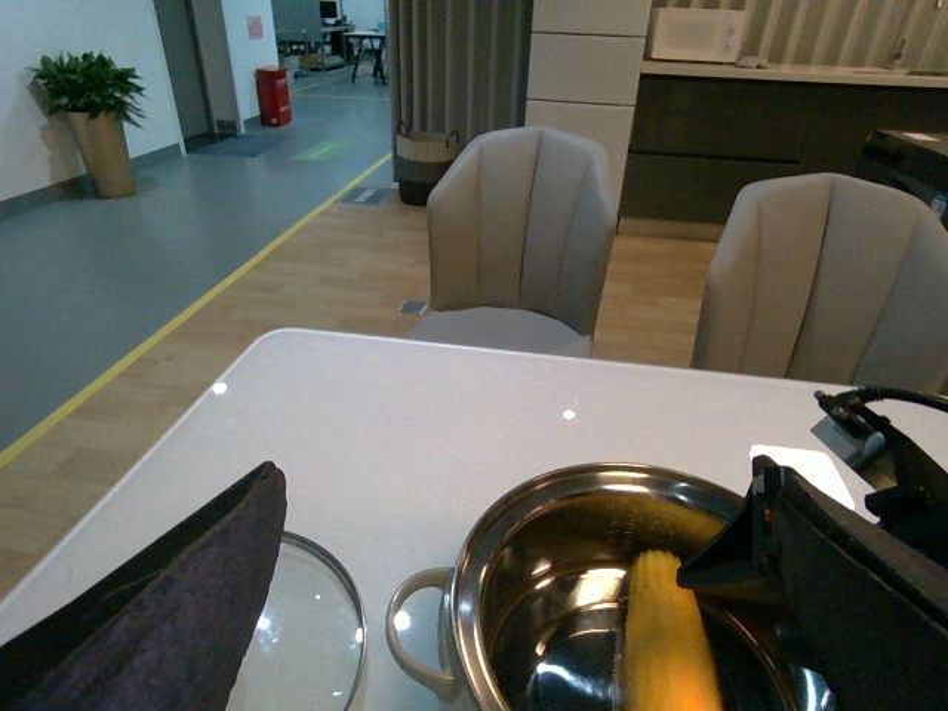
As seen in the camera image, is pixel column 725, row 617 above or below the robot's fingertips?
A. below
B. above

A.

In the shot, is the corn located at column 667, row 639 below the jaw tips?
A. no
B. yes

B.

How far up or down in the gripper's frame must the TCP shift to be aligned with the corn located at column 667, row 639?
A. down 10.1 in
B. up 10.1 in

A.

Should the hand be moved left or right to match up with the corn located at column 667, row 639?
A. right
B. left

A.

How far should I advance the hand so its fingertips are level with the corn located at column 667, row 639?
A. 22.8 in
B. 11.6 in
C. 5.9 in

C.

